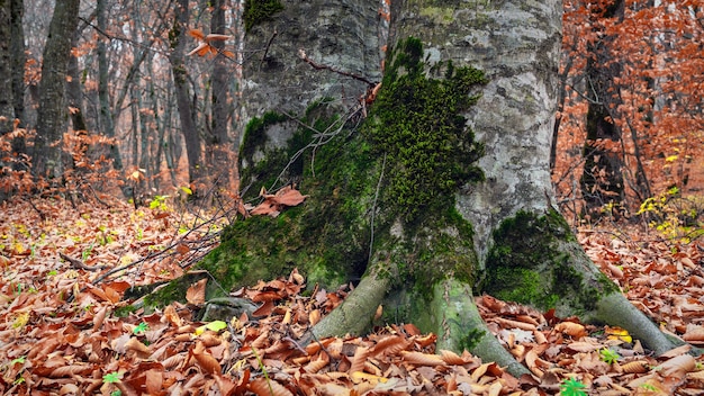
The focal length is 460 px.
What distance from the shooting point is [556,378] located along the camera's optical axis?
75.1 inches

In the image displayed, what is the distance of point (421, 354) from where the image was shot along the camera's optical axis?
6.76 ft

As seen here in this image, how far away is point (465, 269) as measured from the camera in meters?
2.49

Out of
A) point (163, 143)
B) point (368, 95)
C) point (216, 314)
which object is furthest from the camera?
point (163, 143)

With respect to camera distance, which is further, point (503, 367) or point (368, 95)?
point (368, 95)

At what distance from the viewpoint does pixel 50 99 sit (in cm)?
909

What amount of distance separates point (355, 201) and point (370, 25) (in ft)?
5.72

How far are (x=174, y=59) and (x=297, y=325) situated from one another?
12.4 meters

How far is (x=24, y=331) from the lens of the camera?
2.80m

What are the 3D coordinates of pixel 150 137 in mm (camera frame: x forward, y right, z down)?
(32562, -14428, -4300)

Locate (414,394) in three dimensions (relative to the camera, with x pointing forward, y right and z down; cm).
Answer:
(181, 25, 78)

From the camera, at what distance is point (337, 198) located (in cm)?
304

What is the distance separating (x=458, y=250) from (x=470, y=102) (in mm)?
866

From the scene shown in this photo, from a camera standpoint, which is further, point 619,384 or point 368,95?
point 368,95

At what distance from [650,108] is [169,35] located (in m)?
12.6

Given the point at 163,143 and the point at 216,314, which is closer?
the point at 216,314

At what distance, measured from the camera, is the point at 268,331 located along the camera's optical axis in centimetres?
244

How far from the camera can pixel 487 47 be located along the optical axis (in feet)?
8.86

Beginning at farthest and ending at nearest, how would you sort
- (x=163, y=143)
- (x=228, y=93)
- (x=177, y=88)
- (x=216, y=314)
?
(x=163, y=143)
(x=228, y=93)
(x=177, y=88)
(x=216, y=314)

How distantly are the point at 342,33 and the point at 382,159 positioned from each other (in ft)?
4.22

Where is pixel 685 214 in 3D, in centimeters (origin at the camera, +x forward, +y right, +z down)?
(661, 483, 24)

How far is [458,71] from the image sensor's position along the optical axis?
2.72 metres

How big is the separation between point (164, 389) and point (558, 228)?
224cm
